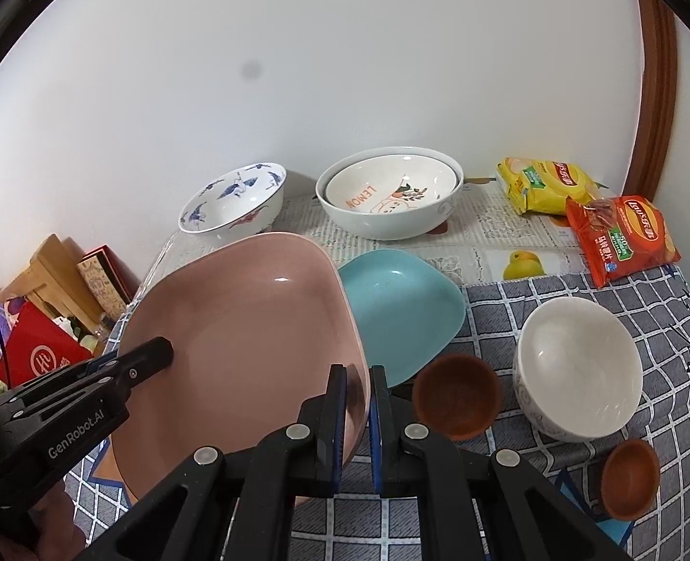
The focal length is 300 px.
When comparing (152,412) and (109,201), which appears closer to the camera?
(152,412)

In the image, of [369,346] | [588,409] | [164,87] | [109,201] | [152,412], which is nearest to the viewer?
[152,412]

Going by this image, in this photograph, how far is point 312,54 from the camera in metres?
0.34

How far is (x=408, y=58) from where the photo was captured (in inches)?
13.34

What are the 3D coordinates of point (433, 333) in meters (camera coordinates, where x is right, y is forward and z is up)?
(0.083, 0.268, -0.050)

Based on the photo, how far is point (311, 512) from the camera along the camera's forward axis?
18.0 centimetres

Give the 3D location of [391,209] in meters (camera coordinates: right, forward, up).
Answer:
(0.064, 0.402, 0.099)

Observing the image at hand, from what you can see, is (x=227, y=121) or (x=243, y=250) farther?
(x=227, y=121)

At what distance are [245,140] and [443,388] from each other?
47.0 centimetres

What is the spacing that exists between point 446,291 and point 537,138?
0.36 metres

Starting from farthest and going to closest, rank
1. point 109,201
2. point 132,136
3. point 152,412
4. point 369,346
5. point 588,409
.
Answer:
1. point 109,201
2. point 132,136
3. point 369,346
4. point 588,409
5. point 152,412

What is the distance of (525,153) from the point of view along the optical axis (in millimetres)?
413

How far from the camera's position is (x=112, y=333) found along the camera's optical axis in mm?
373

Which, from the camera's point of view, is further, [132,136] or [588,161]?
[132,136]

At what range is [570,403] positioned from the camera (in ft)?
0.58

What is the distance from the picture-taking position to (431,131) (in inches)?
16.43

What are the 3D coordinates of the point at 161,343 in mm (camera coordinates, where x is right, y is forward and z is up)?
(-110, 150, -36)

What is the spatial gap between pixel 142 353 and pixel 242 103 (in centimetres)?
42.6

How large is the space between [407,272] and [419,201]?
5.74 inches

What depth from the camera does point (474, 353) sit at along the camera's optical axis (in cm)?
24.9

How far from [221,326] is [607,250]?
1.260 ft

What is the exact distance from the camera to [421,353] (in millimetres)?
258

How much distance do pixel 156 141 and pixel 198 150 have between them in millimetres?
100
